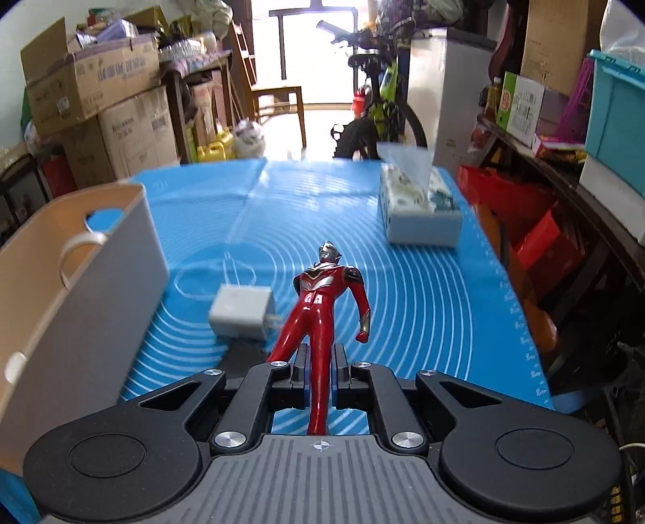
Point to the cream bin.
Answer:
(81,274)

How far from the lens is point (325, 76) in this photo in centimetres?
249.1

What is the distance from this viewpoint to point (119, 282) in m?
0.206

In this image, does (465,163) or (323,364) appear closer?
(323,364)

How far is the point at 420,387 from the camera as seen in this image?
0.083m

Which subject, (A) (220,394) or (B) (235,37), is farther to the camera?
(B) (235,37)

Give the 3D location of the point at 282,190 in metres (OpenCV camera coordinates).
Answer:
(-0.062, -0.146, 0.457)

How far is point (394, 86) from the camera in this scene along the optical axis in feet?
3.243

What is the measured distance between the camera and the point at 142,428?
0.179 feet

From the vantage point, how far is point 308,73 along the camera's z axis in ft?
8.068

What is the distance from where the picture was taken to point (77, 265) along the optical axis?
1.014 ft

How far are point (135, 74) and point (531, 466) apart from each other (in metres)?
1.215

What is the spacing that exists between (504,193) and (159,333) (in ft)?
3.259

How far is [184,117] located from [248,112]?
2.188 feet

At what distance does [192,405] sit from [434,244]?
331 millimetres

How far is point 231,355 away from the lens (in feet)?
0.757

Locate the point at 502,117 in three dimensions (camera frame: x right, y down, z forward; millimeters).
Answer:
(617, -568, 776)

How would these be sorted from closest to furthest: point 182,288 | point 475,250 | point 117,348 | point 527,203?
point 117,348 → point 182,288 → point 475,250 → point 527,203
